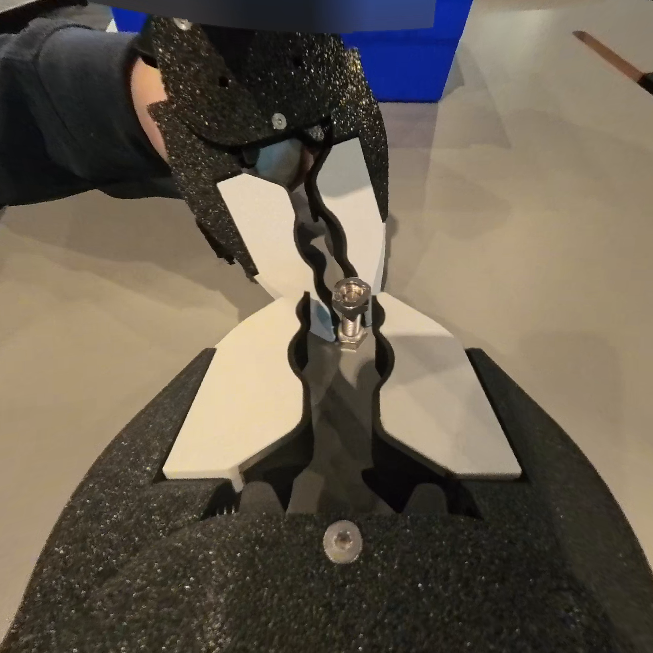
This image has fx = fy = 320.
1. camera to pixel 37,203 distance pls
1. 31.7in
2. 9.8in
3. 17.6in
2. 9.8in
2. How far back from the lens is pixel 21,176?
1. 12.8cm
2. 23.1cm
2. 23.1cm
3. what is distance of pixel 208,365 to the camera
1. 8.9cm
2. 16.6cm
1. 8.9cm
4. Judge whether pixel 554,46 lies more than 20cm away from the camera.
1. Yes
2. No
1. Yes
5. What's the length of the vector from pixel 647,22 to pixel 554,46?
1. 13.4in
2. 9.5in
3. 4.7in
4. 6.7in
4. 6.7in
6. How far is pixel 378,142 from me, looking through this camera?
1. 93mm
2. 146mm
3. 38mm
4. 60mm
2. 146mm
